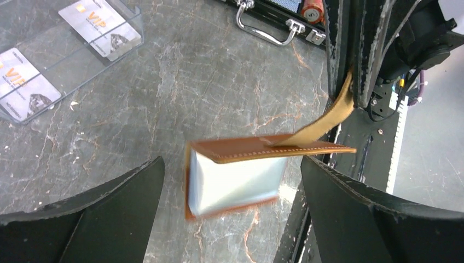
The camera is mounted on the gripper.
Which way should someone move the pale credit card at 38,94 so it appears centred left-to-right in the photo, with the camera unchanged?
Right.
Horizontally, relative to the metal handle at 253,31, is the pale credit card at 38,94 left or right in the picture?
Left.
